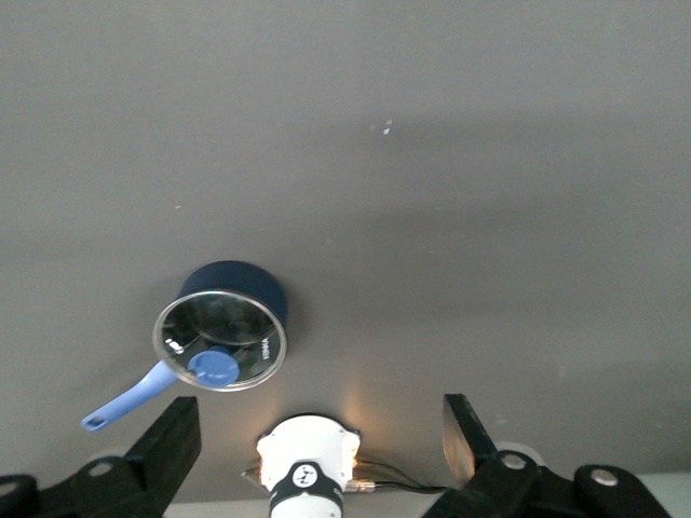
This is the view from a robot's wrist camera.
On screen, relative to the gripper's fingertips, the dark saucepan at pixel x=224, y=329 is higher.
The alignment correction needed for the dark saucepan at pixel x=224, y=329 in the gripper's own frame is 16 cm left and 6 cm down.
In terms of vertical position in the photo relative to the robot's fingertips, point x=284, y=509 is further down.
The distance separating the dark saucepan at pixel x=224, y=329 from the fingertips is 42 cm.
